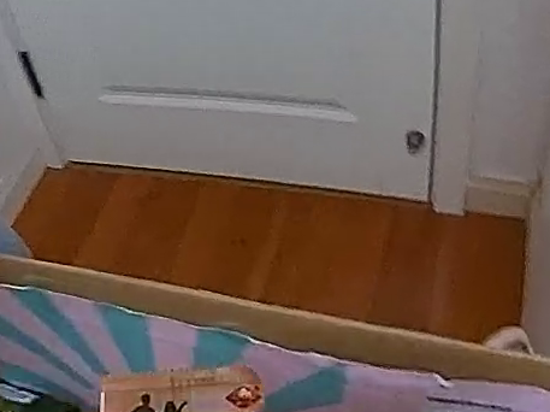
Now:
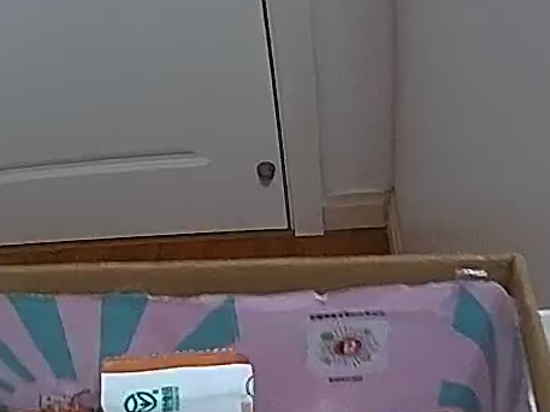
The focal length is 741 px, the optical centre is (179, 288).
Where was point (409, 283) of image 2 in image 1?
[547, 388]
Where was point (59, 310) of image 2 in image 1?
[149, 328]
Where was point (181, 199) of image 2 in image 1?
[323, 151]
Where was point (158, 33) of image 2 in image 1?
out of view
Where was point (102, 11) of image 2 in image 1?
out of view
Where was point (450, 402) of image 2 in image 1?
out of view
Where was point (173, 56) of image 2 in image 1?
[337, 6]
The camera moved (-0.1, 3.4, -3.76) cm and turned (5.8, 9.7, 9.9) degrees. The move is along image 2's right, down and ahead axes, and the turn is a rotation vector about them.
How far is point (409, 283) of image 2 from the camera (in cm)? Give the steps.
In image 1: (547, 388)
Lens distortion: too large to triangulate
Depth ≈ 23.9 cm
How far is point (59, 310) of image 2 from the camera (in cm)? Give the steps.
In image 1: (149, 328)
Lens distortion: small
With the camera's turn undone = (149, 328) rotated by (-5.8, -9.7, -9.9) degrees = (35, 421)
Shift in y = 421 - 310 = 111 px
Pixels from centre = 421 - 288 = 133 px
Depth = (focal length * move down - pixels from centre * move ahead) / shift = (741 * 3.4 - 133 * (-3.76)) / 111 = (2519.4 - (-500.08)) / 111 = 3019.48 / 111 = 27.2 cm
